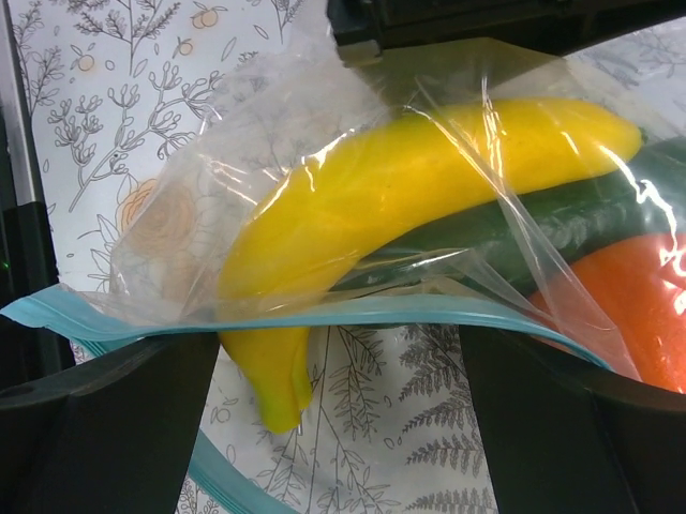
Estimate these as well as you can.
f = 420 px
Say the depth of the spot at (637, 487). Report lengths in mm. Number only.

62

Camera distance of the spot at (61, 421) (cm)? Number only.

6.5

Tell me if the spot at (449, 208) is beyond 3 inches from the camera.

yes

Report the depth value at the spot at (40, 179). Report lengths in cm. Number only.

21.3

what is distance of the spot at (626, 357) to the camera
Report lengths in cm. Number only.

12.4

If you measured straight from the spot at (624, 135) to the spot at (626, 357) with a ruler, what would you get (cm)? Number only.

7.0

